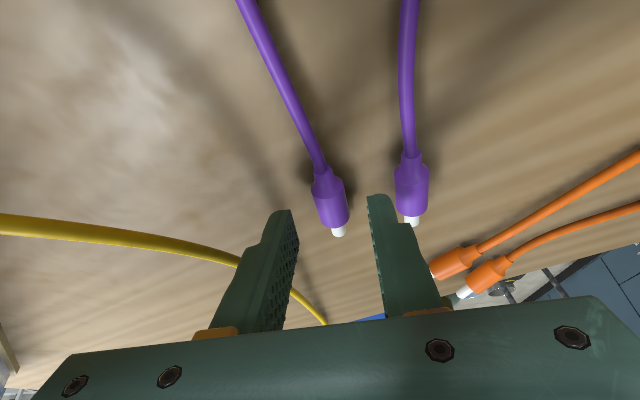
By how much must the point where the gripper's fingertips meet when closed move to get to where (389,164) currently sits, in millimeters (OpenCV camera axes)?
(28, -27, 2)

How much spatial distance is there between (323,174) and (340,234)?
48mm

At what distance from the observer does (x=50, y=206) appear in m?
0.165

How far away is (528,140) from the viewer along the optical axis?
14.7cm

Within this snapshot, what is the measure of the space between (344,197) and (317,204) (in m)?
0.014

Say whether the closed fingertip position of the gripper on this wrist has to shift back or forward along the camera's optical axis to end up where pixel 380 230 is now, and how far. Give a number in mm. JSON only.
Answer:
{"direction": "back", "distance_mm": 36}

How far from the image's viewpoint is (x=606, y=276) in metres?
2.011

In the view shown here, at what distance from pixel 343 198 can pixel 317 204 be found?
0.013 meters

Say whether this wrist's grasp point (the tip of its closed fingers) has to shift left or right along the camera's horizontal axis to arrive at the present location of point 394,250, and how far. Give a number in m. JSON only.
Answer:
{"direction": "right", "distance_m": 0.018}

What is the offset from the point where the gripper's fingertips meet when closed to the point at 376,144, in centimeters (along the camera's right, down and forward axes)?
(2.0, -3.5, -0.9)

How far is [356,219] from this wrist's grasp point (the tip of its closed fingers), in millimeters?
42

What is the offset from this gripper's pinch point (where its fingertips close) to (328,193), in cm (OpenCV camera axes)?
(-0.2, -1.3, -0.5)

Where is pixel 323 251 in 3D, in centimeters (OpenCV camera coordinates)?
(0.2, 3.6, 22.0)

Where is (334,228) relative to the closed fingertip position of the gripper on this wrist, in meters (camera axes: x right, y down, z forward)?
(0.002, 0.006, 0.021)

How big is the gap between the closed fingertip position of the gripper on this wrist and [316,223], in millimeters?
41

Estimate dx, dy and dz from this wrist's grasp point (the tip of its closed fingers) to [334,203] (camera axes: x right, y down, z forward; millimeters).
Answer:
(1, -8, -2)

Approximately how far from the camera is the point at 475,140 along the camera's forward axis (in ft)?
0.477

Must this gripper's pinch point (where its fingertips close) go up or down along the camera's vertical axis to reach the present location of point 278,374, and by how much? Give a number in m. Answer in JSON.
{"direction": "down", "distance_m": 0.021}

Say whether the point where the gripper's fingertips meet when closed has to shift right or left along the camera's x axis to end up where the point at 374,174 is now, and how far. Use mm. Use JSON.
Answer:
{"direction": "right", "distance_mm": 22}

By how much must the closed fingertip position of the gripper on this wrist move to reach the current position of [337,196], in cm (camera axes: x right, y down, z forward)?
(0.3, -1.1, -0.4)
